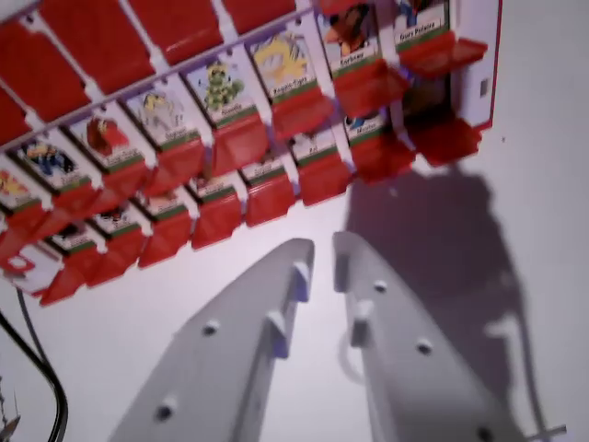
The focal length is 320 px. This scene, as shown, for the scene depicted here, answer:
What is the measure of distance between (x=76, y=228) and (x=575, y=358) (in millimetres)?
298

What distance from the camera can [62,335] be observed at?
0.732 ft

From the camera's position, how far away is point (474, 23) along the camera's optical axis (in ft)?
0.457

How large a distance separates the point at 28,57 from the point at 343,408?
23.6 cm

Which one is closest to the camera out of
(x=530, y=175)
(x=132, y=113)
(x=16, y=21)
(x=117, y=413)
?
(x=16, y=21)

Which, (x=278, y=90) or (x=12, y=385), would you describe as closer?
(x=278, y=90)

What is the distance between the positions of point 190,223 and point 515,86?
0.674 feet

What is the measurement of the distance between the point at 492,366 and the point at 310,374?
0.106 m

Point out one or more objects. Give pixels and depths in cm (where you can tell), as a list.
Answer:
- yellow figure card (282, 60): 14.6 cm
- green figure card (220, 87): 15.0 cm
- black cable (42, 364)

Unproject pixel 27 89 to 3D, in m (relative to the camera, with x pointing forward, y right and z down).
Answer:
(0.131, -0.111, -0.050)

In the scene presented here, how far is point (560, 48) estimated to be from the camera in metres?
0.182

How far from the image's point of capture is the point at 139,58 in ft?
0.426

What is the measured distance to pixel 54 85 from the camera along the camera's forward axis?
13.2cm

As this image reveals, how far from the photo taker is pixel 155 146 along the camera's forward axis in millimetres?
164

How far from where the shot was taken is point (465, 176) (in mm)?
188

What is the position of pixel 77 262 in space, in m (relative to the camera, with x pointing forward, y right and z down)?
(0.198, -0.134, 0.033)

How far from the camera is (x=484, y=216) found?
0.186 m

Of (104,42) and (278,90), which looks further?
(278,90)
